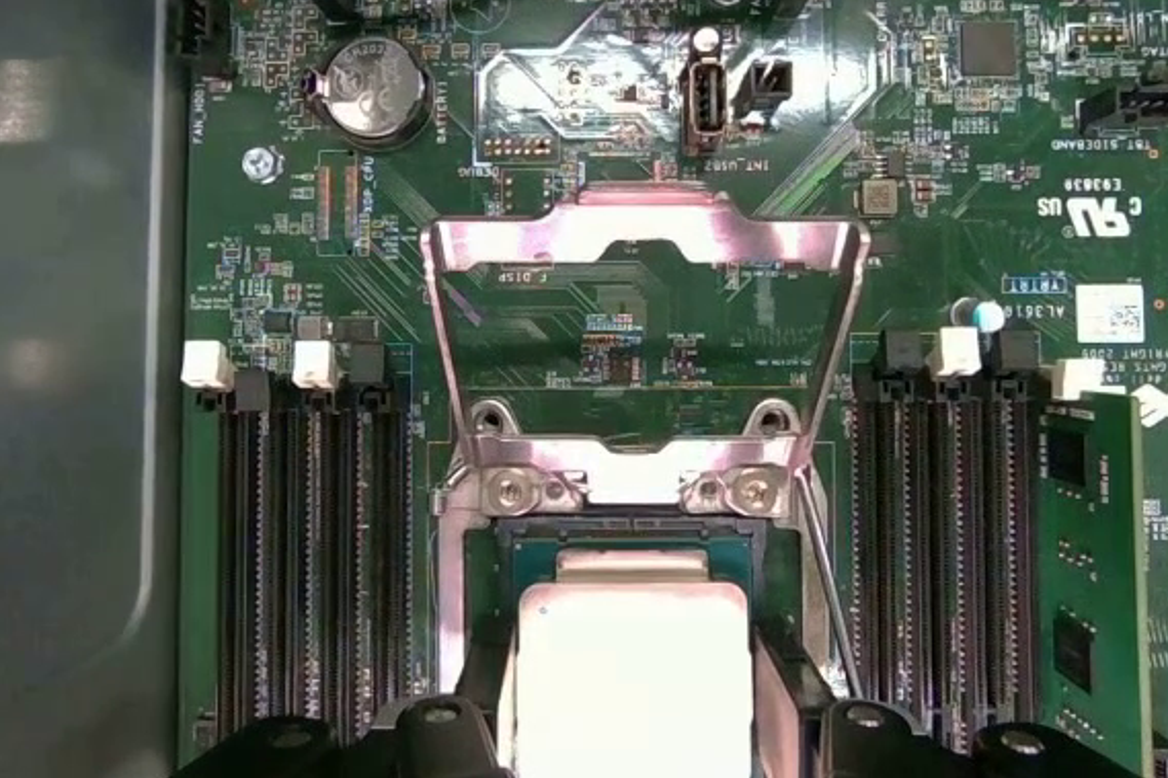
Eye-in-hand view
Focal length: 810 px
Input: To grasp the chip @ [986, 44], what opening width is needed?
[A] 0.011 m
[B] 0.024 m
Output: A
